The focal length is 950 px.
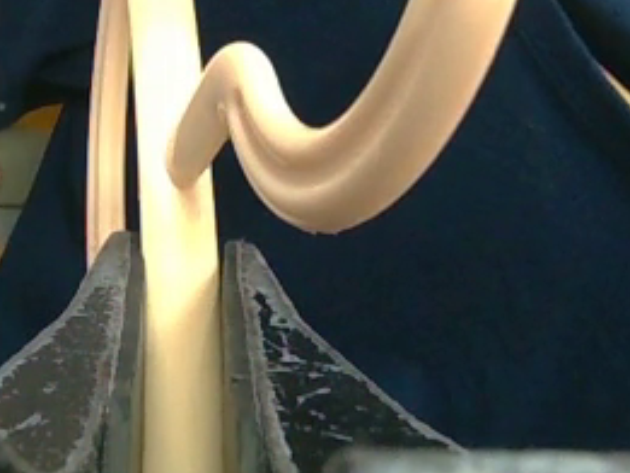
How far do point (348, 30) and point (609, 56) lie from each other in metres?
0.090

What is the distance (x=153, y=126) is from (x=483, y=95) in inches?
7.42

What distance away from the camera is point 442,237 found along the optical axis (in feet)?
1.059

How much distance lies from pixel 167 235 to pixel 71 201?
0.325 metres

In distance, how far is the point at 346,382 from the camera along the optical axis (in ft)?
0.362

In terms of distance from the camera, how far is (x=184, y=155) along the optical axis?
13.2cm

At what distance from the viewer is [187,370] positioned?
121 millimetres

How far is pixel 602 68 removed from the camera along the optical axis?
290 mm

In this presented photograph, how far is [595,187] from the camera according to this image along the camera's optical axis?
0.290 meters

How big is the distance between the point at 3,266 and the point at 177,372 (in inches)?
15.19

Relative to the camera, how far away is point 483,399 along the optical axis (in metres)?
0.319

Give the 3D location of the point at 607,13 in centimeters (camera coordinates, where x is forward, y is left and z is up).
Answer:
(28.0, -8.4, 6.5)

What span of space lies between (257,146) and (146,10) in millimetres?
54

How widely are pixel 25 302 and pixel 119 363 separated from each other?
38.3 centimetres

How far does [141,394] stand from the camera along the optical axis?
0.386 ft

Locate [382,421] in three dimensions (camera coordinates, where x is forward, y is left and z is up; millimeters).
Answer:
(98, -6, -18)

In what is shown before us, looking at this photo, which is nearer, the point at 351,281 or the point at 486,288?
the point at 486,288

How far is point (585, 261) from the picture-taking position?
11.60 inches

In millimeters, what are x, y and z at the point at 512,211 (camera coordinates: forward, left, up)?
(307, -61, 9)
